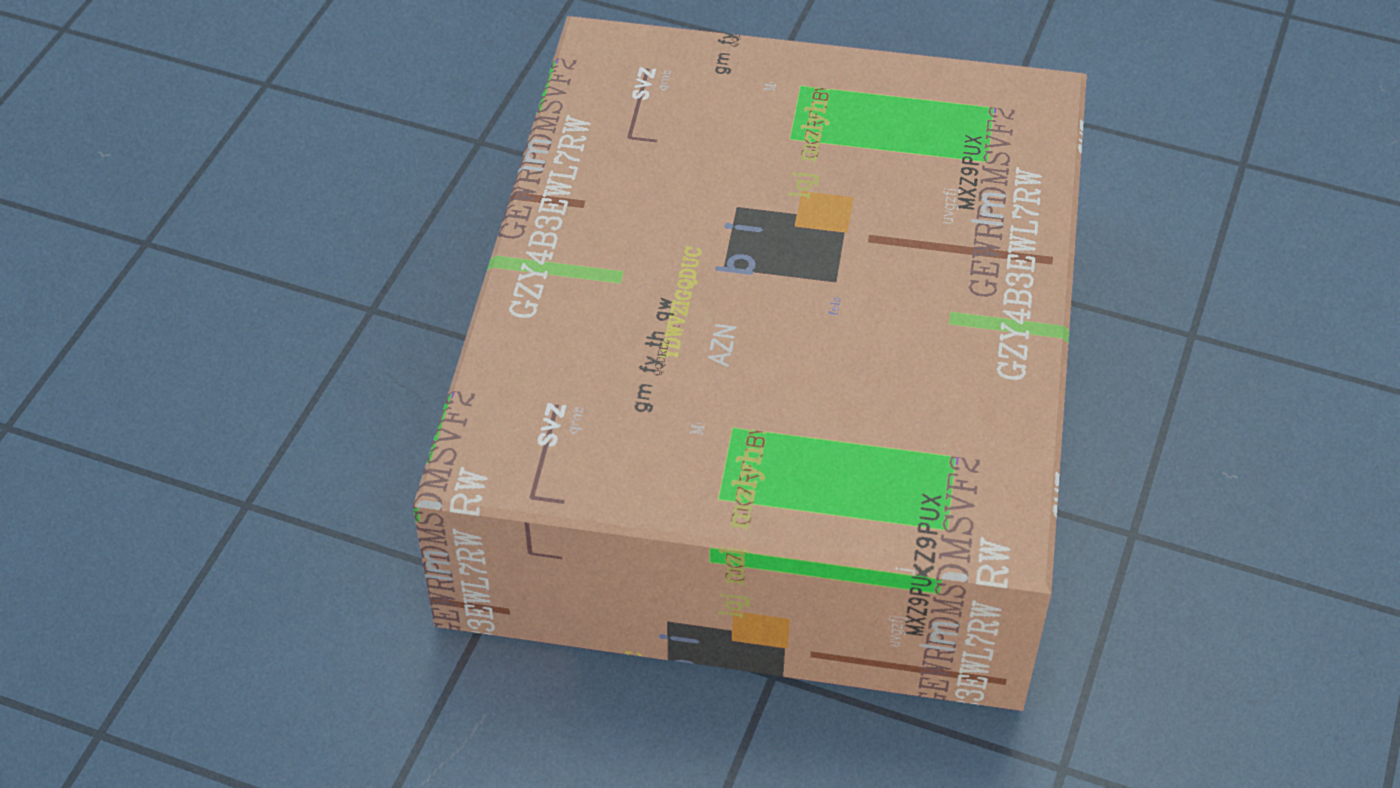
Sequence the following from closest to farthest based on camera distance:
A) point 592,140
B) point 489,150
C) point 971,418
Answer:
point 971,418 → point 592,140 → point 489,150

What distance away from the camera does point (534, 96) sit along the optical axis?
31.9cm

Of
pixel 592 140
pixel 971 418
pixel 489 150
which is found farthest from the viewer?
pixel 489 150

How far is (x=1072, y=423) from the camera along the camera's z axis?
0.278 meters

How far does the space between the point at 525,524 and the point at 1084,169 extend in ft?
0.388

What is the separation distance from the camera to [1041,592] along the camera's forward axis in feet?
0.752

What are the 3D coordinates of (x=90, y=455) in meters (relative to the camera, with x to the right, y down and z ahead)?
(-0.082, 0.008, 0.274)

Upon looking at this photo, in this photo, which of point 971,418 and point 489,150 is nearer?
point 971,418

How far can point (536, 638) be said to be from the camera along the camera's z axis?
0.835 feet

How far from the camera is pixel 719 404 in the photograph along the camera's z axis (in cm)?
24.5

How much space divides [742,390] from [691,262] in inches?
0.86

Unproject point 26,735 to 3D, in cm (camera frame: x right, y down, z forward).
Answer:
(-8.1, 4.1, 24.7)

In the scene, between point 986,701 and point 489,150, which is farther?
point 489,150

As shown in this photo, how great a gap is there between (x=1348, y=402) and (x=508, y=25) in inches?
5.63

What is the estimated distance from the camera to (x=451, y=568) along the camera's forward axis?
9.66 inches

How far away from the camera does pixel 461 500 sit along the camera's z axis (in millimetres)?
236

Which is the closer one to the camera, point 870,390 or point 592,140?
point 870,390

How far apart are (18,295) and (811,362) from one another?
4.71 inches

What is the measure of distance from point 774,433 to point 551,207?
0.154 ft

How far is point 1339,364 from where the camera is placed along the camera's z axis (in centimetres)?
28.5

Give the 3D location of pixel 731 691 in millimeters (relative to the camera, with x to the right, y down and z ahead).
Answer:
(4, 37, 251)

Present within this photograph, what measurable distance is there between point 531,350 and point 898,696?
0.203 ft

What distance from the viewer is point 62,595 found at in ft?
0.854
